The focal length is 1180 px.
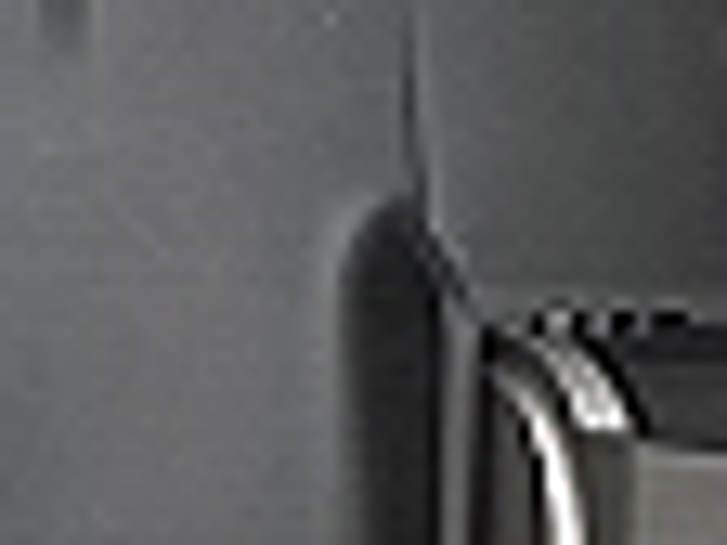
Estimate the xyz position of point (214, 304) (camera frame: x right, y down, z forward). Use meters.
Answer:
(-0.054, 0.012, 0.418)

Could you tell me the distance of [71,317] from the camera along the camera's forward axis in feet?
1.328

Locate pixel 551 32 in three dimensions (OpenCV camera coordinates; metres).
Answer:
(0.082, -0.106, 0.527)

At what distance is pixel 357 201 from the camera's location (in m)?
0.439

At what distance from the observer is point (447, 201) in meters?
0.487

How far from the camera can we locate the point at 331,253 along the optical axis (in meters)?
0.431

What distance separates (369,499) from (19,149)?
174 millimetres

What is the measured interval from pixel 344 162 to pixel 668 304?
0.166 m

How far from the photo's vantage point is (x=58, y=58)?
1.365ft

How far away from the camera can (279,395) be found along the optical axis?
0.417 m

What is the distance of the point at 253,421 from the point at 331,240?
0.238 ft

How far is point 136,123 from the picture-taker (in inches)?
16.59

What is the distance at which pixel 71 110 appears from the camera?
1.362ft

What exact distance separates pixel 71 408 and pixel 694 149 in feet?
0.987

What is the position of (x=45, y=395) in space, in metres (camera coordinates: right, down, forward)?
(-0.109, 0.042, 0.398)

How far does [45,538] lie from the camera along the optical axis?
389 millimetres
